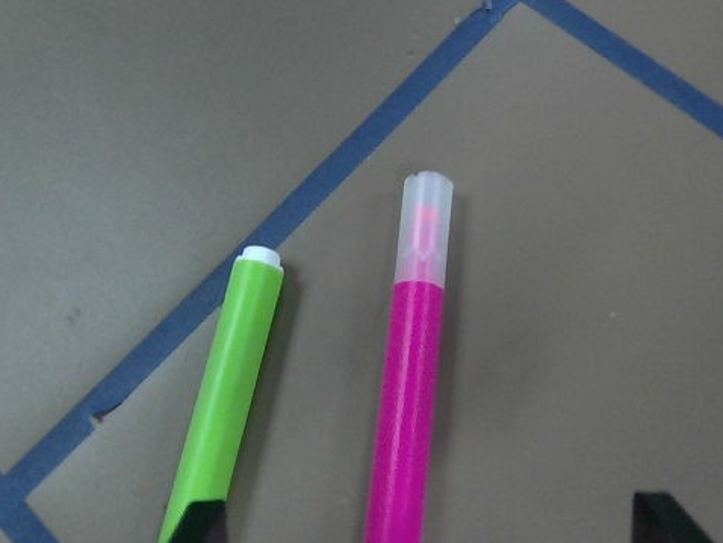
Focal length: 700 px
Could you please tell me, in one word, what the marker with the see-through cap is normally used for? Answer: Drawing
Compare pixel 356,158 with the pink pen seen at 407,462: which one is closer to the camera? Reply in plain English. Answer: The pink pen seen at 407,462, I think.
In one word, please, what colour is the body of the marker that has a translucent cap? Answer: Pink
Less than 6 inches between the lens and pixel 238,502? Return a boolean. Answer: False
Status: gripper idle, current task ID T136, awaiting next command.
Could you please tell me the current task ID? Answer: The current task ID is T136.
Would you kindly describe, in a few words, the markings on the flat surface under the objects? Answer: Straight blue tape lines
